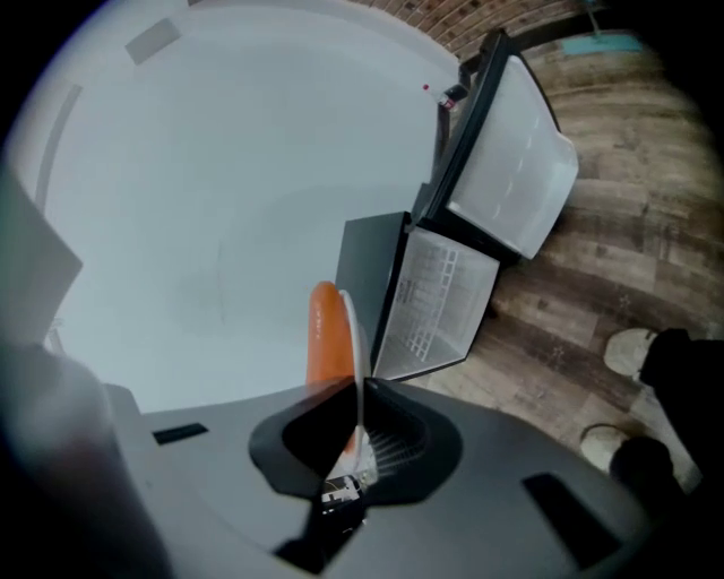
Given the surface at (453, 158) and the surface at (318, 146), return the one farther from the camera.
The surface at (318, 146)
Say the depth of the surface at (294, 380).
Roughly 68.3 cm
For this image, determine the depth of the surface at (249, 276).
Roughly 50.6 cm
Could you estimate how much farther the surface at (291, 235) is from the camera than the surface at (458, 178)?
Roughly 31.9 cm
How far is the surface at (508, 251) from where the picture was taken?
Roughly 36.1 cm
Now find how far the surface at (318, 146) is from the surface at (508, 251).
Roughly 66.5 cm
